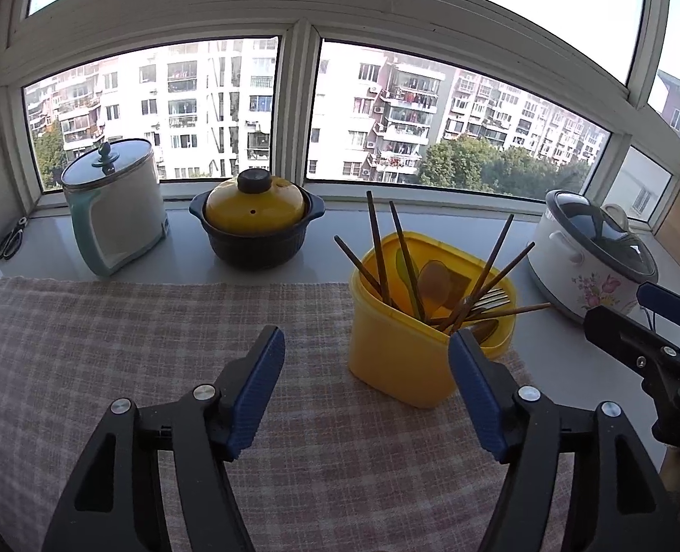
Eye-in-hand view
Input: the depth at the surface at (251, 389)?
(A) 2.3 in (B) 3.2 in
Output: B
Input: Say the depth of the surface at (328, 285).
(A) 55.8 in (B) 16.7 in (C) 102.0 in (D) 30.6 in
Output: B
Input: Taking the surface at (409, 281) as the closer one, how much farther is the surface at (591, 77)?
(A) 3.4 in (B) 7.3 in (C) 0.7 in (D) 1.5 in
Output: A
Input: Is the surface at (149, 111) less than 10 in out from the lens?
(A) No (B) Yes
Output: A
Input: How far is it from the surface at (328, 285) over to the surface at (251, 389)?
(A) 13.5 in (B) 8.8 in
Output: A
